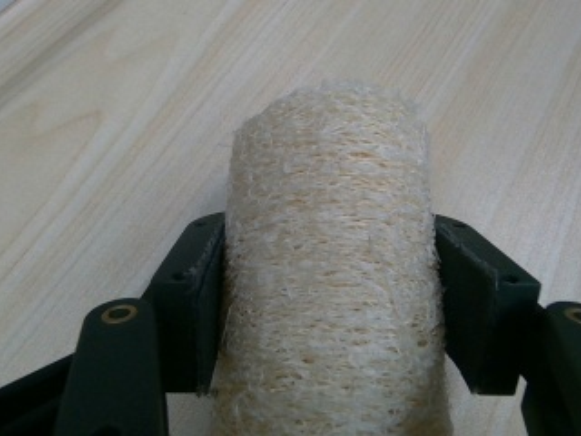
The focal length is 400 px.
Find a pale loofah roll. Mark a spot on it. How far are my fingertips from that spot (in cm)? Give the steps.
Where the fingertips would meet: pixel (324, 244), depth ~ 11.4 cm
Pale loofah roll: pixel (329, 369), depth ~ 5.6 cm
Forward = object depth - fingertip depth = 5.6 - 11.4 = -5.8 cm
Right of the fingertips ~ -0.4 cm
Down from the fingertips ~ 1.4 cm
Distance = sqrt(forward**2 + right**2 + down**2) = sqrt((-5.8)**2 + (-0.4)**2 + 1.4**2) = 6.0 cm
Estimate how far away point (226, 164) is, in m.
0.13
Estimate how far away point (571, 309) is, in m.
0.07
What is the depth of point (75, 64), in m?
0.14
